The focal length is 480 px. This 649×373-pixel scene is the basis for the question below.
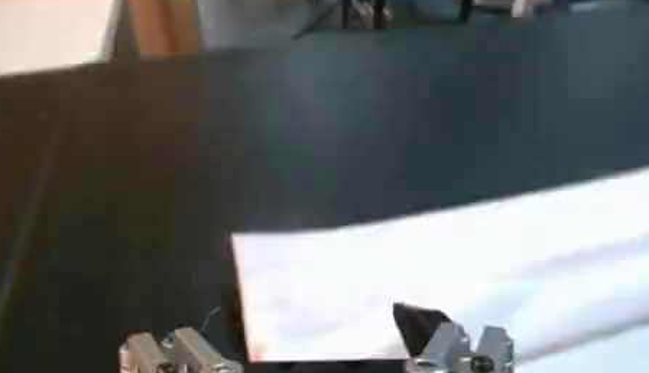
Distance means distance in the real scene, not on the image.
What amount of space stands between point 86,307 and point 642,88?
56.4 centimetres

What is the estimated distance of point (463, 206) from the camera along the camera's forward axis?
387mm

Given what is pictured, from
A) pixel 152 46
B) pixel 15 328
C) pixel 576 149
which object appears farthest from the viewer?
pixel 152 46

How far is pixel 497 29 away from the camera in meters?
0.65

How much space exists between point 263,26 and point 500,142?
109.07 inches

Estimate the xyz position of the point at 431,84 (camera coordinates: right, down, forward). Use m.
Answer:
(0.116, -0.111, 0.538)

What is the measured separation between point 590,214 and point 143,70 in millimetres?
498

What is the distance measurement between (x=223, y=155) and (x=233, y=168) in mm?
24

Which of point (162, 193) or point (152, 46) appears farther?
point (152, 46)

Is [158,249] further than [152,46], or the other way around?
[152,46]

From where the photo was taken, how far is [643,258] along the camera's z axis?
31.3cm

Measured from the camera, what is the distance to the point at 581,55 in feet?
1.91

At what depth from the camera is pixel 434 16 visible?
291.6 cm

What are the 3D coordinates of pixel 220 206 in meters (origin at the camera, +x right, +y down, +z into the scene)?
(-0.086, 0.016, 0.388)

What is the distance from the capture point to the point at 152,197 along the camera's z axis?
1.303ft

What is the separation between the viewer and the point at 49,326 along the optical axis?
0.30 m

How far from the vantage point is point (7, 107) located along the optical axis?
515mm

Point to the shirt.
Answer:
(493,262)
